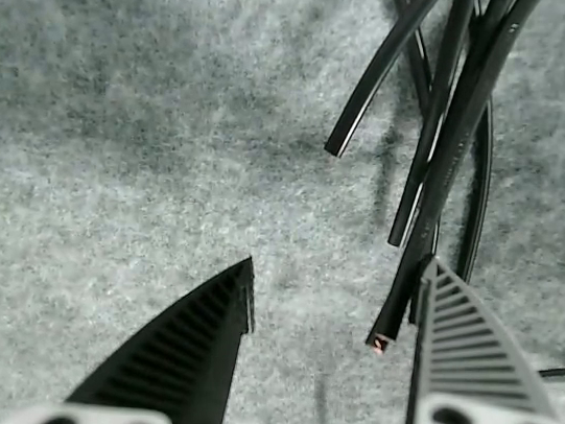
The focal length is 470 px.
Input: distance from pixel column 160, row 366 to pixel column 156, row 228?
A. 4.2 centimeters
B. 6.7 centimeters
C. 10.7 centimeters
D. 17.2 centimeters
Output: B
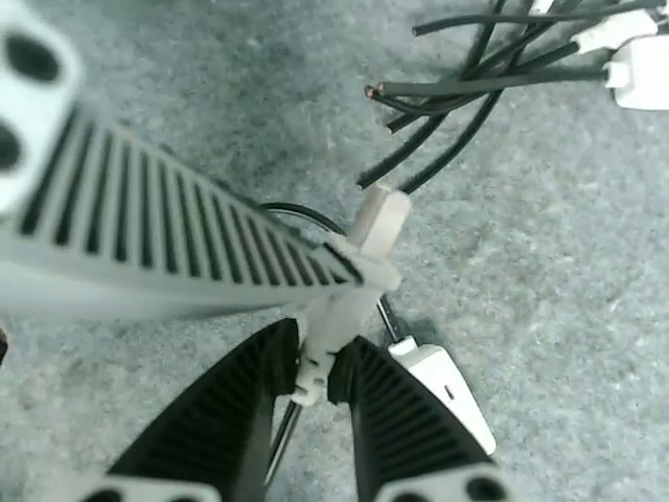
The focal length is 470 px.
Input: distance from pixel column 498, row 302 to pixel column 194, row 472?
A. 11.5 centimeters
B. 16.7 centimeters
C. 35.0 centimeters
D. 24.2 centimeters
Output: B
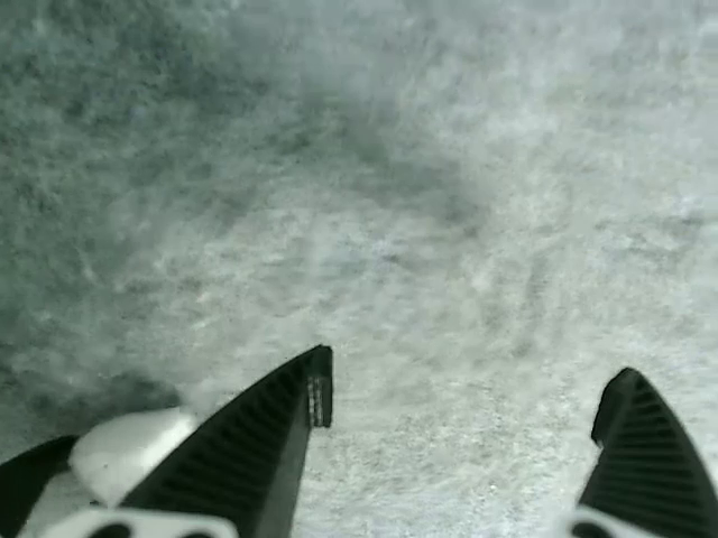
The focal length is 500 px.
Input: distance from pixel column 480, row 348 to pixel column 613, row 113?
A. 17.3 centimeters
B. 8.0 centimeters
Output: B
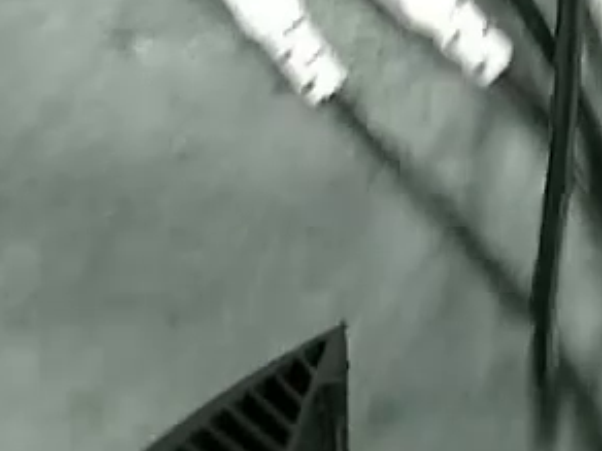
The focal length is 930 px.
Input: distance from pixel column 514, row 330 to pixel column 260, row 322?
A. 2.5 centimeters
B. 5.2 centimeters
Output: B
